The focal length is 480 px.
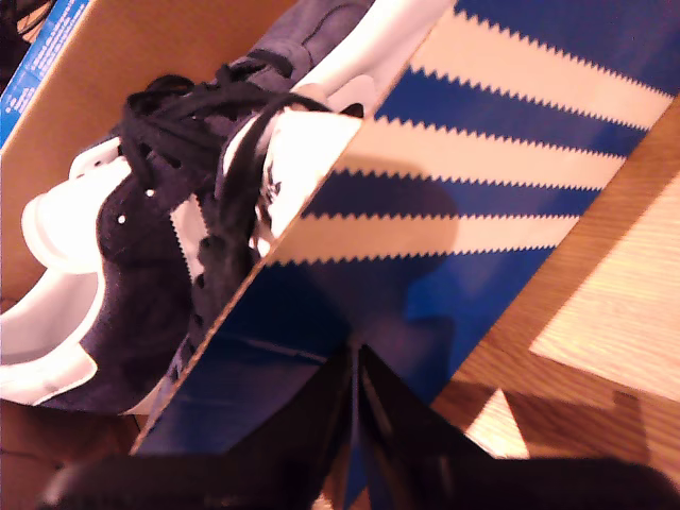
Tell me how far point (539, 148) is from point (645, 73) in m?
0.05

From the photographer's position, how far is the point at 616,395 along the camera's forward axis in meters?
0.15

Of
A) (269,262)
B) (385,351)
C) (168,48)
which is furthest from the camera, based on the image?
(168,48)

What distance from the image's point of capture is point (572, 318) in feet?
0.56

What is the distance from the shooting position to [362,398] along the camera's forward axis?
0.11 metres

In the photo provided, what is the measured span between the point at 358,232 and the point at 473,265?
0.05 meters

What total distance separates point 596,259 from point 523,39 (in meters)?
0.10

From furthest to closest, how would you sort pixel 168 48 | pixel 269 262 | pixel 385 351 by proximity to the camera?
pixel 168 48
pixel 385 351
pixel 269 262

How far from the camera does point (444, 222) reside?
12.5cm

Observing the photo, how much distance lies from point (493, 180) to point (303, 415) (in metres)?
0.08

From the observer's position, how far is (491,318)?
0.18m

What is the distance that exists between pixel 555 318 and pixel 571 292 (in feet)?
0.04

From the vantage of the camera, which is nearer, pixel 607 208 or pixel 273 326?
pixel 273 326

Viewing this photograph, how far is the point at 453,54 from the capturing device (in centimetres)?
9.5

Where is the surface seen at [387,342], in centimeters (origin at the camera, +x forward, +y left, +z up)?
(14.1, -1.2, -2.6)

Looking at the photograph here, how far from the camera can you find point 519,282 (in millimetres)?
174

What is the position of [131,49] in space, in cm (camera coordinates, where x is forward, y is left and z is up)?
(22.8, 10.1, 9.6)

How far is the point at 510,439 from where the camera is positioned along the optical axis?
0.557ft

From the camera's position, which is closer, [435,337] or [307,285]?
[307,285]

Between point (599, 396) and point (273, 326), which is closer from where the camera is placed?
point (273, 326)

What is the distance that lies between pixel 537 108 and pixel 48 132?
21.5 cm

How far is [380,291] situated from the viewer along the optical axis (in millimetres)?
125

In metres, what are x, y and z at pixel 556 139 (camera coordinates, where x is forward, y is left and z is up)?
(0.135, -0.058, 0.032)
